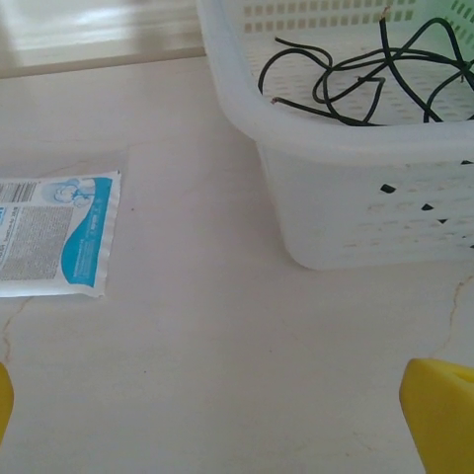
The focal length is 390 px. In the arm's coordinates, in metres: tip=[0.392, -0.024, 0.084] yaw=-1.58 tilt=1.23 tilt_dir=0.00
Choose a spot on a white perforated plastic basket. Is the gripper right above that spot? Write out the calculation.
White perforated plastic basket: at (375, 207)
Where the gripper would land: (211, 463)
Error right in the image ~ 0.064 m
Error up in the image ~ 0.067 m
Image right, in the arm's axes = (cos(yaw), sin(yaw)) = (cos(-1.58), sin(-1.58)) = (-0.009, -1.000)
Image up, in the arm's axes = (-sin(yaw), cos(yaw)) = (1.000, -0.009)
Move = error right * image right + error up * image up = 0.064 * (-0.009, -1.000) + 0.067 * (1.000, -0.009) = (0.066, -0.065) m
New position = tip + move = (0.392, -0.024) + (0.066, -0.065) = (0.458, -0.089) m
Length of the move = sqrt(0.066**2 + (-0.065)**2) = 0.093 m
Lined up (within 0.02 m)? 0.093 >= 0.02, so no
